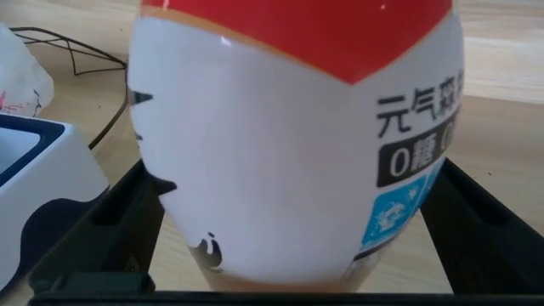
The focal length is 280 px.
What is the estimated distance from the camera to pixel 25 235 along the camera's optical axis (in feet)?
0.565

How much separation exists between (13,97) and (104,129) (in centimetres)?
10.1

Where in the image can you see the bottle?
[289, 137]

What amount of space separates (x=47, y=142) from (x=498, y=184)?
352mm

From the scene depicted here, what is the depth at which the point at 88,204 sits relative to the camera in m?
0.216

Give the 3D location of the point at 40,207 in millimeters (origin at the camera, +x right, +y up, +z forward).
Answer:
(-147, -33, 179)

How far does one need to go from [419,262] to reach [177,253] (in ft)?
0.539

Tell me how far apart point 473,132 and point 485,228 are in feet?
0.903

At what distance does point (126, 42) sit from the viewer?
49.3cm

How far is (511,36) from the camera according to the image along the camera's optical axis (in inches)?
11.69

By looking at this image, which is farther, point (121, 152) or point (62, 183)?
point (121, 152)

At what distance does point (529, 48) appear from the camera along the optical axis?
0.980 ft

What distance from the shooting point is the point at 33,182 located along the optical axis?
0.172m

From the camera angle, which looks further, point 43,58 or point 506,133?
point 43,58

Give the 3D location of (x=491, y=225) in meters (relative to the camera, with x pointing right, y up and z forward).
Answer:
(0.060, -0.019, 0.075)

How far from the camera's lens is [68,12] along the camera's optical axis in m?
0.487

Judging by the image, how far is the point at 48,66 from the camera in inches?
17.94

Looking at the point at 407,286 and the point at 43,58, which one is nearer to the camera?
the point at 407,286
